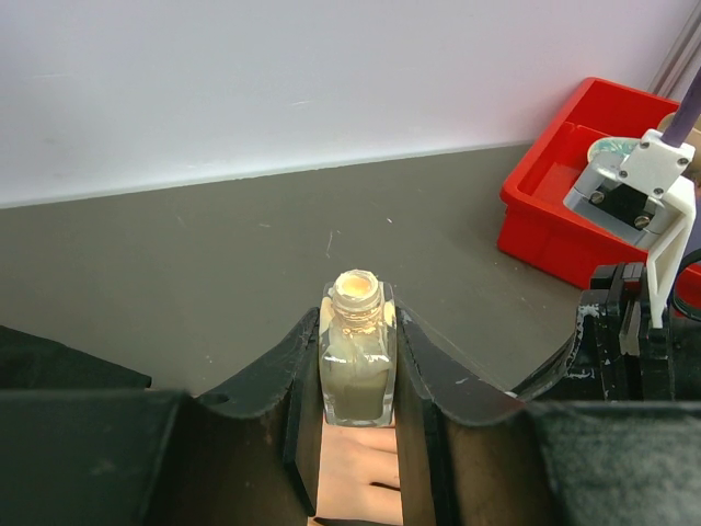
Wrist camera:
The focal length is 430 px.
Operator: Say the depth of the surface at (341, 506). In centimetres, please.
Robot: 23.8 centimetres
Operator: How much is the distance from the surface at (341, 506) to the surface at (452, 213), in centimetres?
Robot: 35.4 centimetres
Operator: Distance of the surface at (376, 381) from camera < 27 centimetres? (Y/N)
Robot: Y
